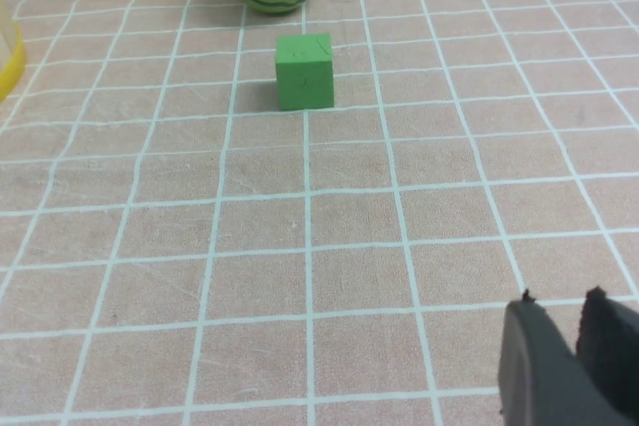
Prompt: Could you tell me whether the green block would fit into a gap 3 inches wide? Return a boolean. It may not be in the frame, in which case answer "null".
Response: true

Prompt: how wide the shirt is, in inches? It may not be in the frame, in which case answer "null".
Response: null

